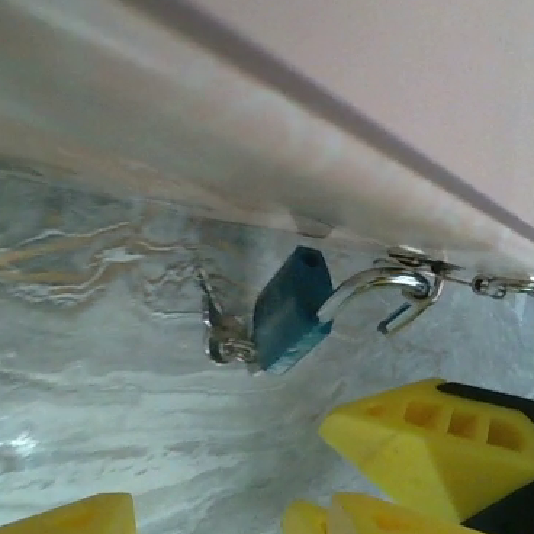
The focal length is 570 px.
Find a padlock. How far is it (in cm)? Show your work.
Position in the image: (289, 330)
Opposite edges: (290, 367), (295, 249)
Size in pixels = √((295 - 290)² + (367 - 249)²) = 118 px
Physical size ≈ 3.0 cm
Distance = focal length · physical size / size in pixels = 570 · 3.0 / 118 = 14.5 cm
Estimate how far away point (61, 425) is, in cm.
12.6
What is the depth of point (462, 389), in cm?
17.9
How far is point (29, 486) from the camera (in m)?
0.123
